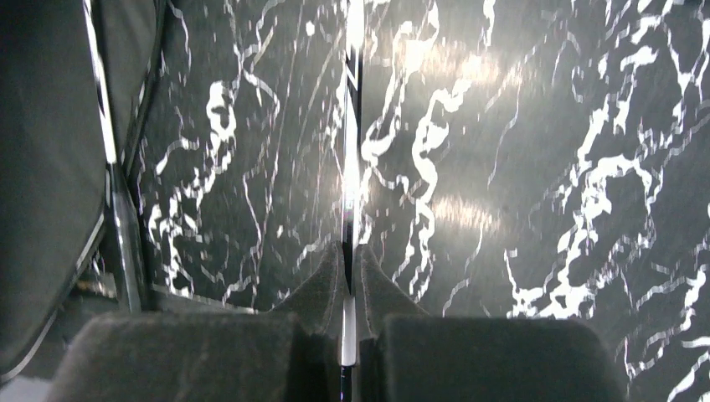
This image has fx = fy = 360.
How far into the scene is the point at (93, 100), counting from the camera in mm?
292 millimetres.
From where this photo was taken, how far away is the point at (251, 119) in mm?
293 millimetres.
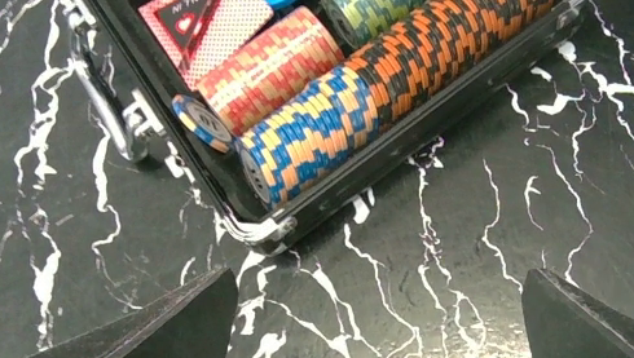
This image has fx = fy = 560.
How far into the scene is the point at (555, 295), counting from the camera in mm?
117 millimetres.
From where this photo was taken, how far away is the point at (10, 291) in mm?
322 millimetres.
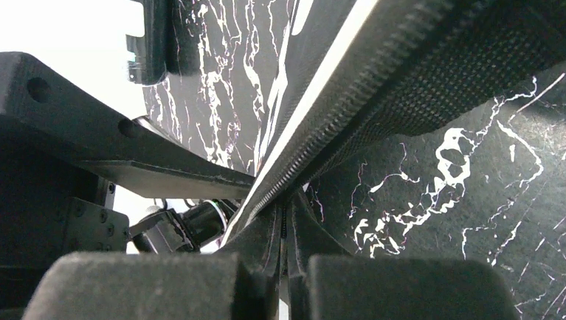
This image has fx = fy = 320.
How far into the scene is the point at (93, 68), counting from the camera in mm?
579 millimetres.
From where this photo was taken, how far away is the point at (35, 25) in mm?
494 millimetres.
